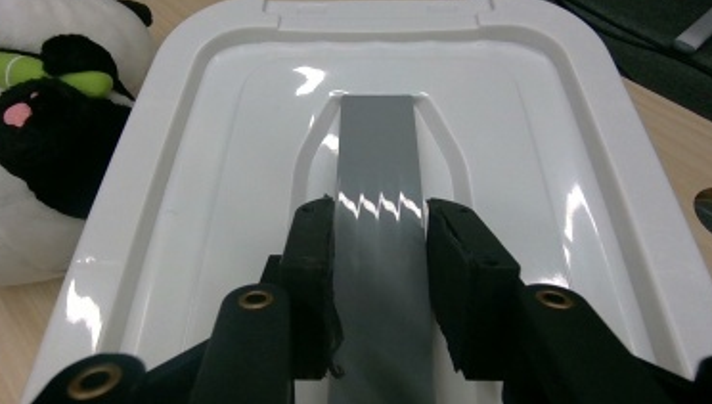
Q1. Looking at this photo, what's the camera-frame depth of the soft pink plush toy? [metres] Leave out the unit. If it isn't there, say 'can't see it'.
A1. can't see it

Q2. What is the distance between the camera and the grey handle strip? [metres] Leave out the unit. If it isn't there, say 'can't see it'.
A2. 0.133

